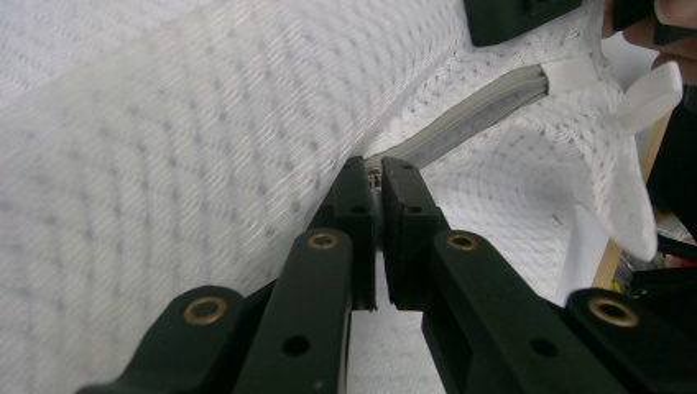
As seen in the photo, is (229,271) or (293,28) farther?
(293,28)

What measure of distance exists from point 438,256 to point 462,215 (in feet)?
0.23

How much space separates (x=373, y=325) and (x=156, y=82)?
0.317 feet

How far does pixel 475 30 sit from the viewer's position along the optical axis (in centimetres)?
16.5

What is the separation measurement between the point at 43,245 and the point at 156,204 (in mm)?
26

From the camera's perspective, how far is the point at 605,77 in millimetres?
171

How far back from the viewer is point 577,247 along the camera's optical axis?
0.562ft

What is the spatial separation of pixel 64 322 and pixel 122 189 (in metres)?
0.03

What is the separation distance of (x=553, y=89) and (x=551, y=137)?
2.2 centimetres

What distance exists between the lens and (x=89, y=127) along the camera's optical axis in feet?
0.31

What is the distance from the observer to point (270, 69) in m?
0.12

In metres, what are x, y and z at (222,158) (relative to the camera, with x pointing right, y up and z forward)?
(-0.038, 0.012, 0.108)

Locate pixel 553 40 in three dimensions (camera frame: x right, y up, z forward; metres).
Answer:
(0.098, 0.075, 0.169)

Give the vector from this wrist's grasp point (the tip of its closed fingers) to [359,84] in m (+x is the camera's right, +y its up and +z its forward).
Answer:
(-0.006, 0.045, 0.023)

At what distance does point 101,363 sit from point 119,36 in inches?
3.57

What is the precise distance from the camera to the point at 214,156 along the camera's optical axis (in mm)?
107

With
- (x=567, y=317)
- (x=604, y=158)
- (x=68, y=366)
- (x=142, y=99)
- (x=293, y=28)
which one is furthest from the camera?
(x=604, y=158)

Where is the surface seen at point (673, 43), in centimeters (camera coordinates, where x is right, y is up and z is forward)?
(16.8, 8.0, 18.4)

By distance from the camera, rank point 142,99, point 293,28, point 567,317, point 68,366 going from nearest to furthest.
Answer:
1. point 567,317
2. point 68,366
3. point 142,99
4. point 293,28

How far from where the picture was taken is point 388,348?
106 millimetres

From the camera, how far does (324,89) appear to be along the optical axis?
129 mm

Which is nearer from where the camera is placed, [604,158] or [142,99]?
[142,99]

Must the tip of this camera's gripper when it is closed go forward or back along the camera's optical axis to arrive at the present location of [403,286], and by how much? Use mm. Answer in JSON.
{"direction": "back", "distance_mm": 25}

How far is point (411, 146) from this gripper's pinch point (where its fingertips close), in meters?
0.04

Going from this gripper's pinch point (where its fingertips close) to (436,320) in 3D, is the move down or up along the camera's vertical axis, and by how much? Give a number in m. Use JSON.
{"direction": "down", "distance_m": 0.025}

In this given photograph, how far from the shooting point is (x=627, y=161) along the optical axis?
166mm
